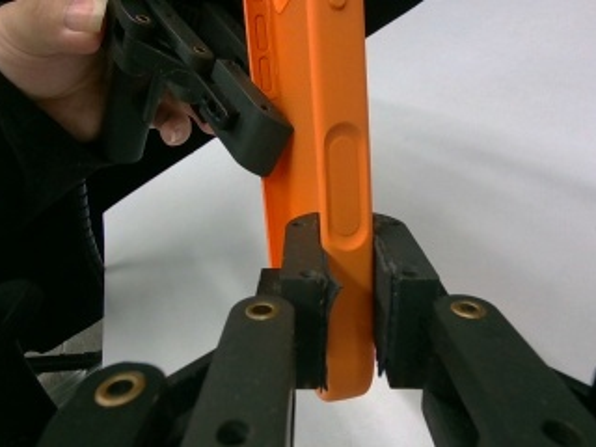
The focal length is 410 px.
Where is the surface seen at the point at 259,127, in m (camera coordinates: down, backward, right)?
(-0.032, -0.133, -0.012)

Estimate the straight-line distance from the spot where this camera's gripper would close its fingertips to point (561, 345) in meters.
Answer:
0.102

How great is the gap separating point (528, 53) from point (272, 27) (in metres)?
0.278

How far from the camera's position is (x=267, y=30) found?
5.11 inches

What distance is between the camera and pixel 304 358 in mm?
78

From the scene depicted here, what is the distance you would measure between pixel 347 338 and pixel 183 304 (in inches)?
8.41

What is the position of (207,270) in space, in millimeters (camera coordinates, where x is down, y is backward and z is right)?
(34, -295, -65)

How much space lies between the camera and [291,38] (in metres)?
0.110

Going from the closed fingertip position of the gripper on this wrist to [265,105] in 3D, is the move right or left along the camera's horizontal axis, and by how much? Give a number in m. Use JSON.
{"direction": "left", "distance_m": 0.023}

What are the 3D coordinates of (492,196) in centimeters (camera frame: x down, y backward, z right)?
(-1.5, -22.0, 10.8)

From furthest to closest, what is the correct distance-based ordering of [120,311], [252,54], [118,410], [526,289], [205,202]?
1. [205,202]
2. [120,311]
3. [526,289]
4. [252,54]
5. [118,410]

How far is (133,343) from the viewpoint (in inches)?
10.81

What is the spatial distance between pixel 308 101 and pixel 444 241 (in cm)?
14.0

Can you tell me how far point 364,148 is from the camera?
0.267 ft

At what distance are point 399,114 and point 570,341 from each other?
9.22 inches

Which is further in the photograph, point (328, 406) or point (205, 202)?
point (205, 202)

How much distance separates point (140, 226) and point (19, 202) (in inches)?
6.38

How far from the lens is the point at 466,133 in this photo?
10.82 inches

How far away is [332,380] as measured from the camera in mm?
91

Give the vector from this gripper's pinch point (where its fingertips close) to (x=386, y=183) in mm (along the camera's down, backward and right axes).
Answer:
(-34, -162, 49)

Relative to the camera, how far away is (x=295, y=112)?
129 millimetres

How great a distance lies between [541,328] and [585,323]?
0.051 ft

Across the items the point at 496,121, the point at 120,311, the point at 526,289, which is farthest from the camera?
the point at 120,311

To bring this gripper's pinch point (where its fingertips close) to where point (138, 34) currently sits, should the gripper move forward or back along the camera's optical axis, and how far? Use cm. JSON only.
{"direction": "forward", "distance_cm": 3.0}

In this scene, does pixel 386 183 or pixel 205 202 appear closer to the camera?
pixel 386 183

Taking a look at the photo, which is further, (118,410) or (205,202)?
(205,202)

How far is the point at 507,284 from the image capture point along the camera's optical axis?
0.582ft
